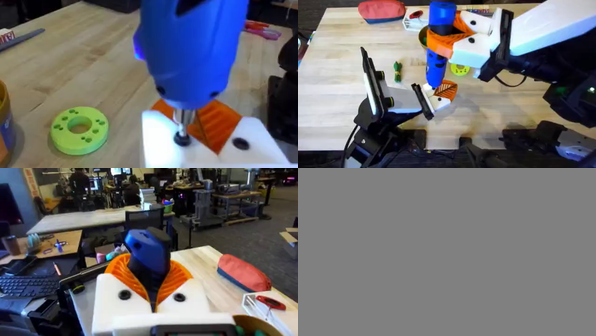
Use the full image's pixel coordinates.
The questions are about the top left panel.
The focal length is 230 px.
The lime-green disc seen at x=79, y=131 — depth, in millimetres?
358
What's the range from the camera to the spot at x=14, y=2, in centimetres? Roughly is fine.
314
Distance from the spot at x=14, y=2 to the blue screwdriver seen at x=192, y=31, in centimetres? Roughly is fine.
381
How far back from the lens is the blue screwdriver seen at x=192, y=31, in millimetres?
86
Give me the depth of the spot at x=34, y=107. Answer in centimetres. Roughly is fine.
39
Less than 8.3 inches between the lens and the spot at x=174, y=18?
Yes.
